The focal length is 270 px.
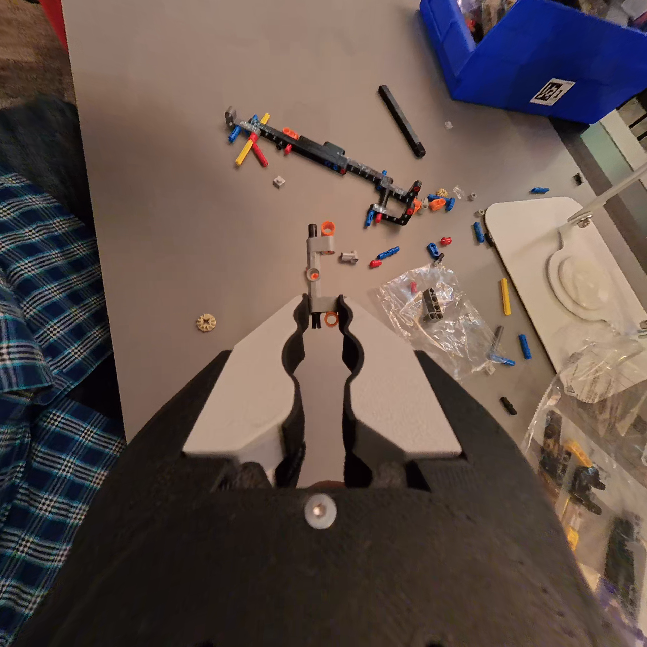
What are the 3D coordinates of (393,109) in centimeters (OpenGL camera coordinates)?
(8.0, 24.7, -31.3)

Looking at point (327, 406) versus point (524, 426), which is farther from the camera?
point (524, 426)

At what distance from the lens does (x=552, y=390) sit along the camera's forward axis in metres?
0.247

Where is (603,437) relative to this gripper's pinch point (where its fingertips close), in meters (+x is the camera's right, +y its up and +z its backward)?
(0.255, -0.120, -0.096)

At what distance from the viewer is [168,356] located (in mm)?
186

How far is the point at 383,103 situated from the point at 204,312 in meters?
0.321

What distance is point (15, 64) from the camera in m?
0.986

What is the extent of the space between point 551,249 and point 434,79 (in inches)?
10.54

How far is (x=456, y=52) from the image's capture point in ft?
1.048

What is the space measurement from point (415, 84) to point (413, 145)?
11.5 cm

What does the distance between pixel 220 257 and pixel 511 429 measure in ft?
0.927

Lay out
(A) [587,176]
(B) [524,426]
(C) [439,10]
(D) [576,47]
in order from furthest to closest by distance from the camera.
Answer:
(A) [587,176] > (C) [439,10] > (D) [576,47] > (B) [524,426]

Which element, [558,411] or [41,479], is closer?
[41,479]

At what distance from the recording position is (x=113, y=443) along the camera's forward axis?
0.191 meters

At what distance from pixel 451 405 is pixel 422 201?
26.5 centimetres

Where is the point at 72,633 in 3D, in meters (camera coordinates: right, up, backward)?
(-0.034, -0.042, -0.037)

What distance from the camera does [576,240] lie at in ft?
1.041

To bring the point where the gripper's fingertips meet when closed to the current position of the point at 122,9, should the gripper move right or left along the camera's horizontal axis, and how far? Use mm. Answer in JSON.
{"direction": "left", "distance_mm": 198}

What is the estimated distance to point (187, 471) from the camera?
0.193 feet

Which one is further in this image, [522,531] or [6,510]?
[6,510]

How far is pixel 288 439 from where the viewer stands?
7.1 centimetres

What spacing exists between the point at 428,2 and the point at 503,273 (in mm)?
378

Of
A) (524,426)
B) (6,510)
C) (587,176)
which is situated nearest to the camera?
(6,510)

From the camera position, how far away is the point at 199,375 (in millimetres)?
83

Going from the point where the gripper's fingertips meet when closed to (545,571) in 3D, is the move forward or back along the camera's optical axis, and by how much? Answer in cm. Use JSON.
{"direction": "back", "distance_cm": 10.7}

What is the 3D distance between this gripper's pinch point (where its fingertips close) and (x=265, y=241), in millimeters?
108

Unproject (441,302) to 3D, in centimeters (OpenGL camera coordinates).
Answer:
(10.9, 1.9, -25.0)
